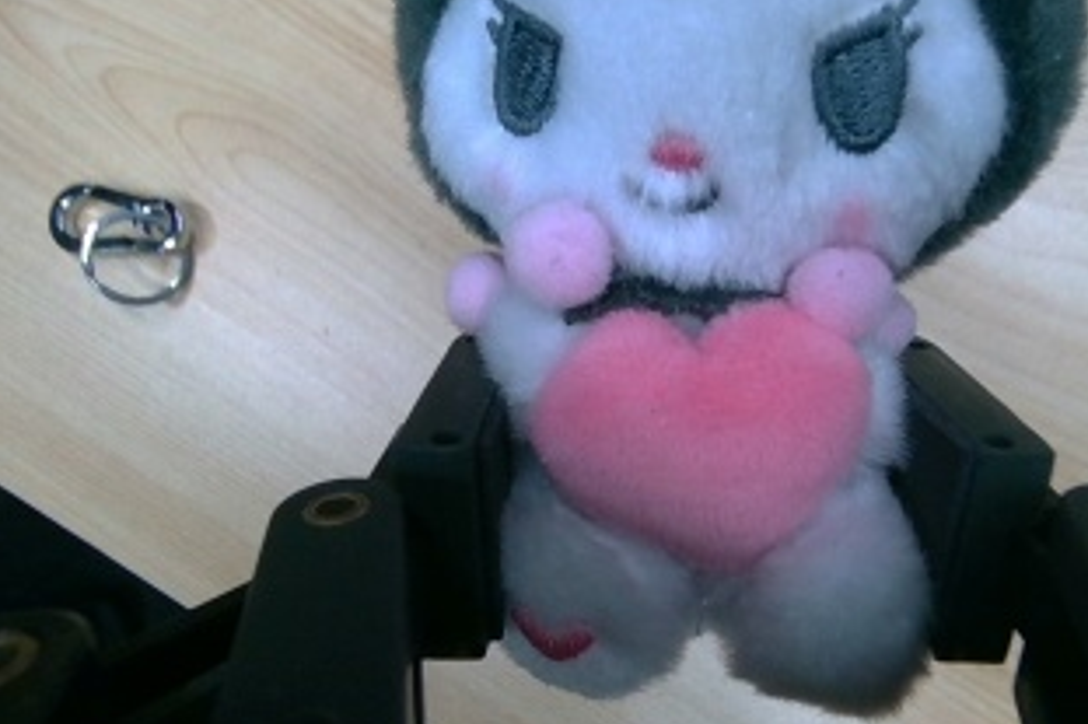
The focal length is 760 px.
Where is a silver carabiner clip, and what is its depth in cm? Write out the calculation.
Pixel: (138, 229)
Endpoints: (57, 244), (190, 244)
Size in the image = 190 - 57 = 133 px
True size: about 4.4 cm
Depth = focal length * true size / size in the image = 760 * 4.4 / 133 = 25.1 cm
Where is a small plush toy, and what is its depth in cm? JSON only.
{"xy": [732, 117], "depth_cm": 7.2}
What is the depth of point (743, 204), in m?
0.075
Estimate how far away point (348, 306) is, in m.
0.247
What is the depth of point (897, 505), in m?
0.085
